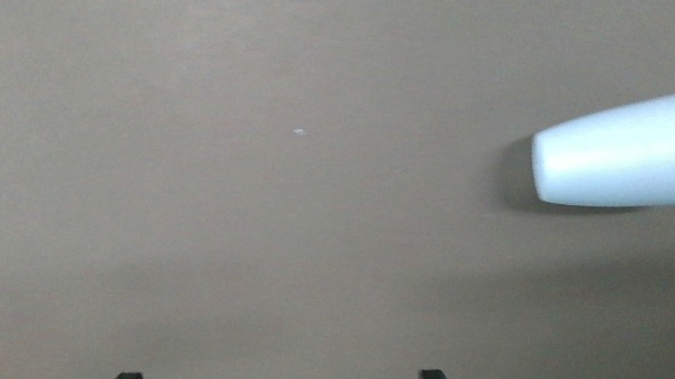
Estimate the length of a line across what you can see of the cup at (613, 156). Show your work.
Physical span ~ 6.9 cm
Opposite edges: (612, 109), (615, 207)
Apparent span = sqrt((615 - 612)**2 + (207 - 109)**2) = 98 px
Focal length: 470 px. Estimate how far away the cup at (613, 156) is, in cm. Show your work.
Depth = focal length * physical span / apparent span = 470 * 6.9 / 98 = 33.1 cm
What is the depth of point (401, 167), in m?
0.404
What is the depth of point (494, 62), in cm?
36.6
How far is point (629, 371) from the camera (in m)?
0.411
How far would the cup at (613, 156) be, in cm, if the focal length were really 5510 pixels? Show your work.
Depth = focal length * physical span / apparent span = 5510 * 6.9 / 98 = 387.9 cm
